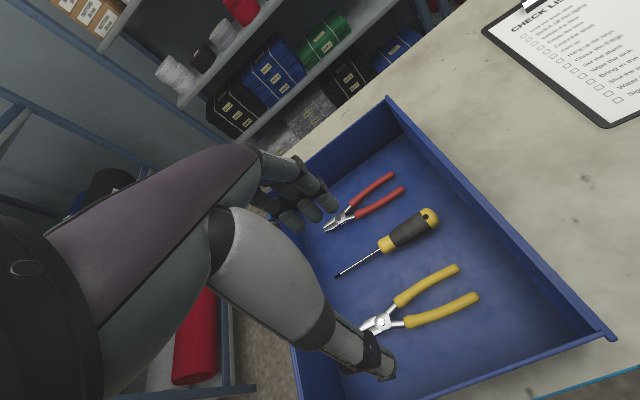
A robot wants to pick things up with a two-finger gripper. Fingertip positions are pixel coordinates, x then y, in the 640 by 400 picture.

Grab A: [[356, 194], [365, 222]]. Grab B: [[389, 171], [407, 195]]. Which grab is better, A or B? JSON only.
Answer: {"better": "A", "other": "off_balance"}

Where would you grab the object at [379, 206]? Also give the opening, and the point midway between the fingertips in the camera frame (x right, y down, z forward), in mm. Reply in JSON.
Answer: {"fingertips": [[352, 193], [371, 225]], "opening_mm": 88, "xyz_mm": [79, 16, 506]}

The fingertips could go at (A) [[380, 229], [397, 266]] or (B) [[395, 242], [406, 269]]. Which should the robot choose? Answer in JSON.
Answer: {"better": "A", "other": "finger_hits_object"}

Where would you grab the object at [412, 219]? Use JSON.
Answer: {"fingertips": [[390, 229], [418, 251]]}

